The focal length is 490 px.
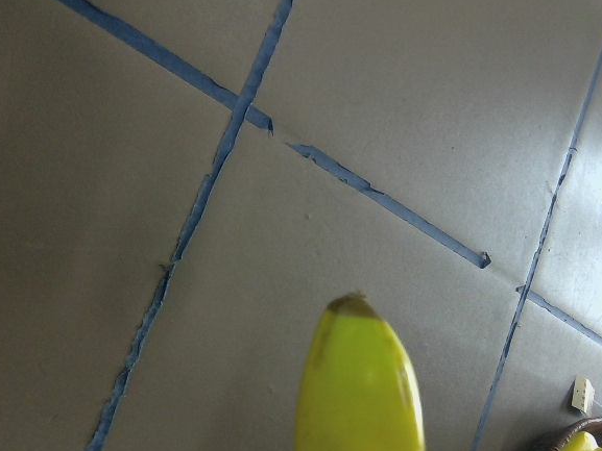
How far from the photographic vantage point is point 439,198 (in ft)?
1.402

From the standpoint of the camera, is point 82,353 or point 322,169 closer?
point 82,353

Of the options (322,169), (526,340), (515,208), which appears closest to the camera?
(322,169)

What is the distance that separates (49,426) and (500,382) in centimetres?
44.2

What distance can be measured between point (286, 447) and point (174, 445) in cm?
9.1

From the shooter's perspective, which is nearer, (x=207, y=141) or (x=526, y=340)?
(x=207, y=141)

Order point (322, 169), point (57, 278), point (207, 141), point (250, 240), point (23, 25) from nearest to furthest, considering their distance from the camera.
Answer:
point (23, 25) → point (57, 278) → point (207, 141) → point (250, 240) → point (322, 169)

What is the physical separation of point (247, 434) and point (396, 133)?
0.823ft

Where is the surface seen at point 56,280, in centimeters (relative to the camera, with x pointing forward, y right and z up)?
(25.0, -12.7, -2.9)

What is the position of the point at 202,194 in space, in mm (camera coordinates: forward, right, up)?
(294, -60, 19)

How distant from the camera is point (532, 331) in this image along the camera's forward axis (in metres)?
0.552

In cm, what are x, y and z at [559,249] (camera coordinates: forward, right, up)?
(56.8, 30.0, -2.8)

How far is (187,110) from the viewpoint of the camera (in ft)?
0.925

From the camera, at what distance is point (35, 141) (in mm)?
237

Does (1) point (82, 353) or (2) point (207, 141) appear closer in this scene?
(1) point (82, 353)

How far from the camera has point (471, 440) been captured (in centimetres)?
50.3

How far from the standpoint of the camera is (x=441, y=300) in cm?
44.6

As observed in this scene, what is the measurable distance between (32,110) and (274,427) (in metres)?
0.257

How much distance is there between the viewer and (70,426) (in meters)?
0.263

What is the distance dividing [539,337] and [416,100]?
0.339 metres

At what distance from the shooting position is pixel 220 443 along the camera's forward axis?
0.322m

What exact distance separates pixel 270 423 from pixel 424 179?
229mm

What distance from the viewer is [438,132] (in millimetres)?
417
